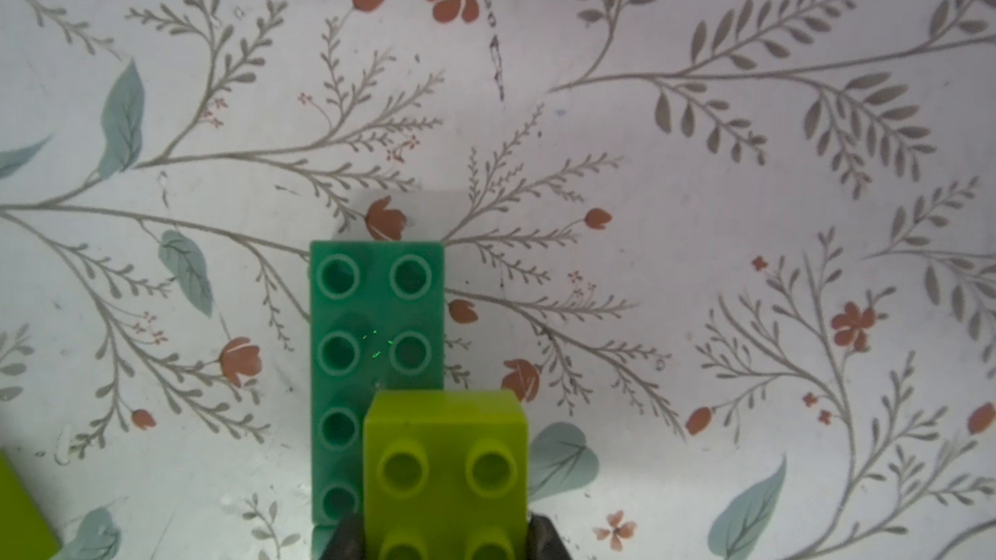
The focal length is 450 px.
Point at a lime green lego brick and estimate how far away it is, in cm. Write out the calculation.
Position in the image: (445, 444)
Edge pixels: (367, 544), (524, 544)
Span in pixels = 524 − 367 = 157 px
True span ≈ 2.9 cm
Distance = focal length × true span / span in pixels = 450 × 2.9 / 157 = 8.3 cm
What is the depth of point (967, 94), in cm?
12.7
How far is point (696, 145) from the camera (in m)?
0.125
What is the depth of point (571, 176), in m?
0.124
